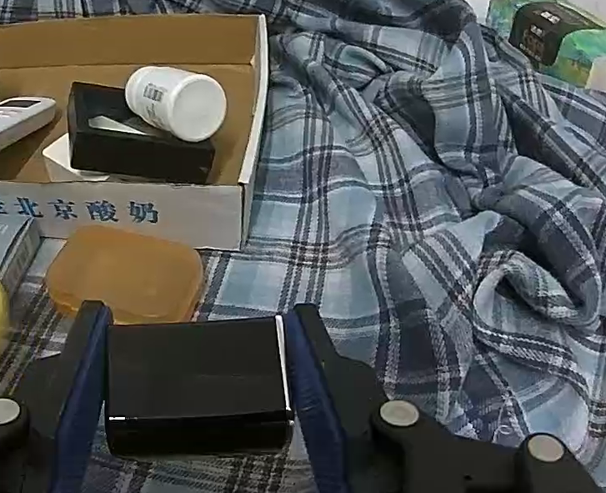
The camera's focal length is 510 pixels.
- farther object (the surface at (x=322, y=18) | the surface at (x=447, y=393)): the surface at (x=322, y=18)
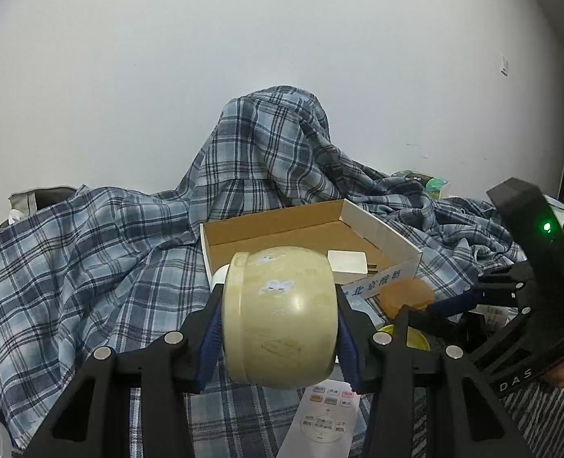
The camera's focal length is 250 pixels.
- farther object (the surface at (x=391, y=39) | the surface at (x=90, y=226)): the surface at (x=391, y=39)
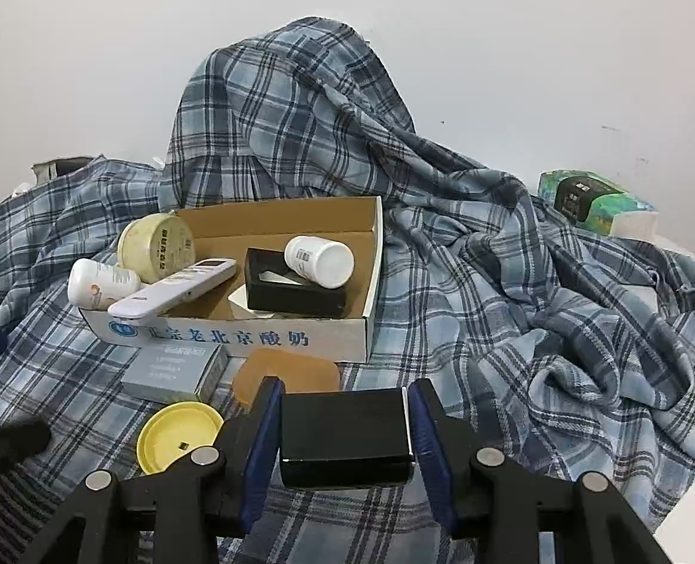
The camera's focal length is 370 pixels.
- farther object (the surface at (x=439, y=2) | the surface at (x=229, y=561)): the surface at (x=439, y=2)
